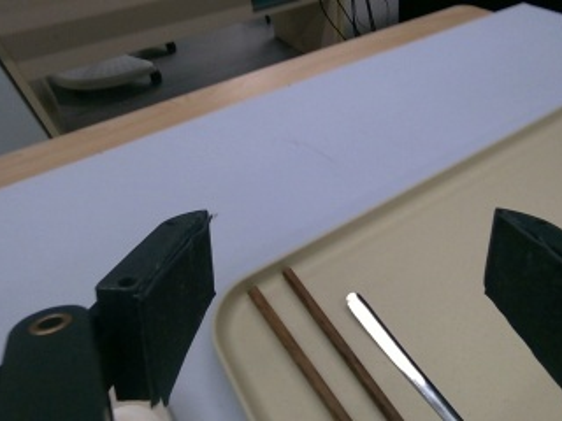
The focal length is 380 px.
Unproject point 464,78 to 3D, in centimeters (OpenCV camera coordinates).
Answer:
(19.6, -14.2, 39.1)

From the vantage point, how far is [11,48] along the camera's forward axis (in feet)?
3.712

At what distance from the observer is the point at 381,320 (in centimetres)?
20.7

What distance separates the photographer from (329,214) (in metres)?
0.272

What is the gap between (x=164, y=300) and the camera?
0.236ft

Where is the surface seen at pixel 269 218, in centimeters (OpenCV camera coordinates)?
(-0.8, 0.6, 27.6)

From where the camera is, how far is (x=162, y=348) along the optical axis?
2.81 inches

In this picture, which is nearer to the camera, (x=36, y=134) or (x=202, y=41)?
(x=36, y=134)

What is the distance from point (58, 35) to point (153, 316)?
1.380 metres

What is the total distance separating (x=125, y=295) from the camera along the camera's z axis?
6.5 cm

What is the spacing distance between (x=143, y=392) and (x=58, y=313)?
0.020 m

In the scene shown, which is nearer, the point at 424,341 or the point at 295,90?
the point at 424,341

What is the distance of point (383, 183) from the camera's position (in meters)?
0.288

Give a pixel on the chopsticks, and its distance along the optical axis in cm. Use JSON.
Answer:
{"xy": [301, 356], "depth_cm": 19.2}

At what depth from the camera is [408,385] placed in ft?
0.595

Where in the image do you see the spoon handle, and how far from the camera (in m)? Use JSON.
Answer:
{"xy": [392, 351], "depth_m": 0.194}

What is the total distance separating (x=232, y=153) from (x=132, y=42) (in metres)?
1.166

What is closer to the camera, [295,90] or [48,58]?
[295,90]

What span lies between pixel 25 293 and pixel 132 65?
5.467ft
